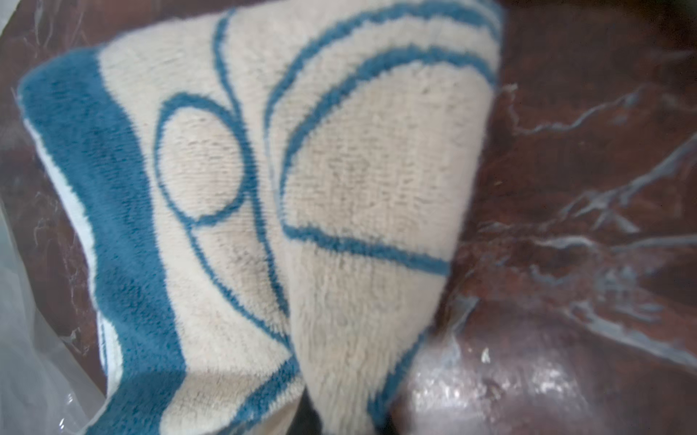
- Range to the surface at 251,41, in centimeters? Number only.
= 7
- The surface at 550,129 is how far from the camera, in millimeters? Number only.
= 81
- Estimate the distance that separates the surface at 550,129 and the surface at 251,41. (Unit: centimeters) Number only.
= 10
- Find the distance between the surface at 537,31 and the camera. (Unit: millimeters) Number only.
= 79
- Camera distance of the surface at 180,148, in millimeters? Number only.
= 91
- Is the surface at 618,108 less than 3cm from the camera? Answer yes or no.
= No.
